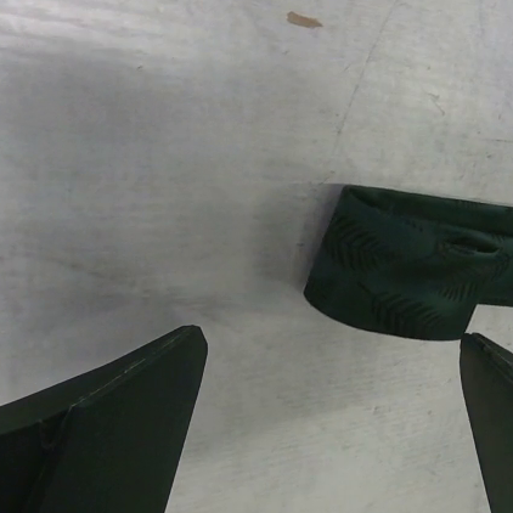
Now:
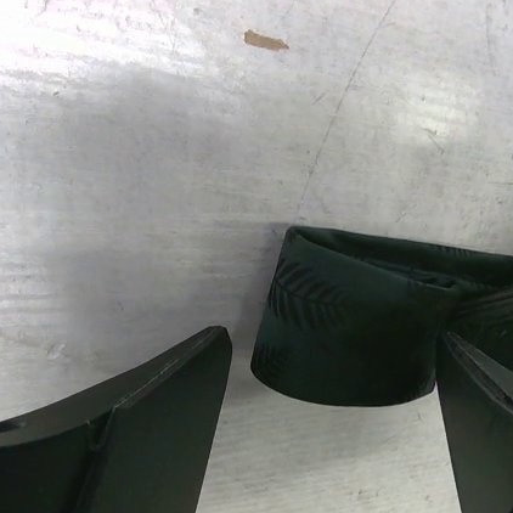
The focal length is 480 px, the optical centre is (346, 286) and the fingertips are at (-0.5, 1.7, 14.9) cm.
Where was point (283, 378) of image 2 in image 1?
[329, 305]
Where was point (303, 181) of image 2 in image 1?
[333, 140]
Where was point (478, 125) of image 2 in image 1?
[472, 90]
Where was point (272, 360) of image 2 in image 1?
[321, 290]
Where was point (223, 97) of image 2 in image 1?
[269, 68]
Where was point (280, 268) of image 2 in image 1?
[333, 219]
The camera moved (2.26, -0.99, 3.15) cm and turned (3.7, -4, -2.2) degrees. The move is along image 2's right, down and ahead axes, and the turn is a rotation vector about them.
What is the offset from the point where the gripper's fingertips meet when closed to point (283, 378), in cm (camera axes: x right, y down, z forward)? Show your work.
Same point in image 1: (329, 305)
Lens distortion: small
Corrected for the turn = (329, 305) rotated by (-3.7, 4, 2.2) degrees = (361, 336)
Disparity in x = 361 − 283 = 78 px
Pixels from centre = 361 − 346 = 15 px
Depth = (focal length × move right − pixels from centre × move ahead) ÷ disparity = (480 × 2.26 − 15 × 3.15) ÷ 78 = (1084.8 − 47.25) ÷ 78 = 1037.55 ÷ 78 = 13.3 cm
Right of the camera = (x − centre x) × depth ÷ focal length = (283 − 346) × 13.3 ÷ 480 = -1.7 cm
Down from the camera = (y − centre y) × depth ÷ focal length = (378 − 286) × 13.3 ÷ 480 = 2.5 cm
From the fingertips = (right, down, depth) − fingertips = (-1.7, 2.5, 13.3) − (-0.5, 1.7, 14.9) = (-1.2, 0.8, -1.6) cm
Between the fingers? yes
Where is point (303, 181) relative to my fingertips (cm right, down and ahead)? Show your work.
Same point in image 1: (333, 140)
Lens distortion: small
Corrected for the turn = (333, 140) rotated by (-3.7, 4, 2.2) degrees = (371, 173)
Disparity in x = 371 − 303 = 68 px
Pixels from centre = 371 − 346 = 25 px
Depth = (focal length × move right − pixels from centre × move ahead) ÷ disparity = (480 × 2.26 − 25 × 3.15) ÷ 68 = (1084.8 − 78.75) ÷ 68 = 1006.05 ÷ 68 = 14.8 cm
Right of the camera = (x − centre x) × depth ÷ focal length = (303 − 346) × 14.8 ÷ 480 = -1.3 cm
Down from the camera = (y − centre y) × depth ÷ focal length = (181 − 286) × 14.8 ÷ 480 = -3.2 cm
From the fingertips = (right, down, depth) − fingertips = (-1.3, -3.2, 14.8) − (-0.5, 1.7, 14.9) = (-0.8, -4.9, -0.1) cm
Between the fingers? no
